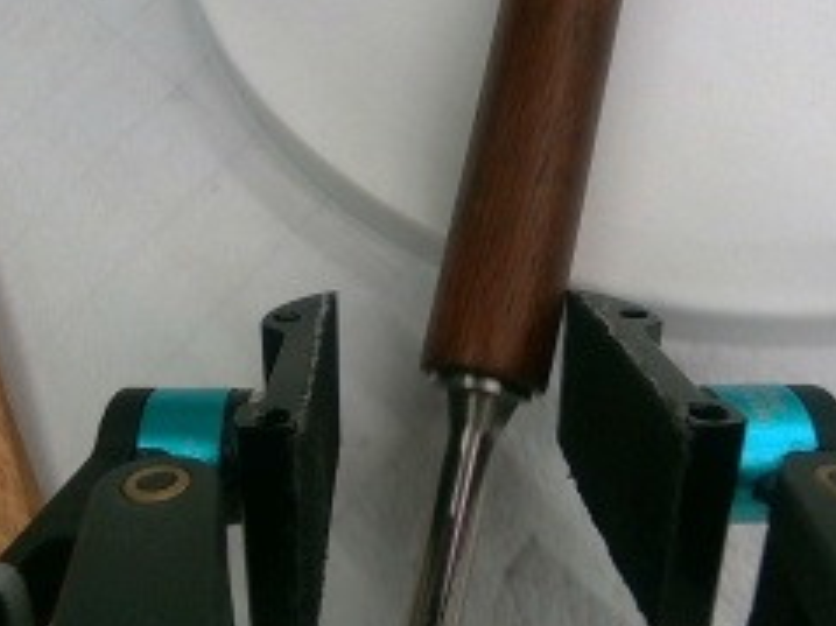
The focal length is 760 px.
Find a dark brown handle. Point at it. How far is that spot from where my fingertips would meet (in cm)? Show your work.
Where the fingertips would meet: pixel (435, 371), depth ≈ 11.2 cm
Dark brown handle: pixel (519, 197), depth ≈ 8.4 cm
Forward = object depth - fingertip depth = 8.4 - 11.2 = -2.8 cm
Right of the fingertips ≈ 0.7 cm
Down from the fingertips ≈ -2.1 cm
Distance = √(forward² + right² + down²) = √((-2.8)² + 0.7² + (-2.1)²) = 3.6 cm
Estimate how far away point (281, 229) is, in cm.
13.3
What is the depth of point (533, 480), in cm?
11.5
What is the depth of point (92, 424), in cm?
12.7
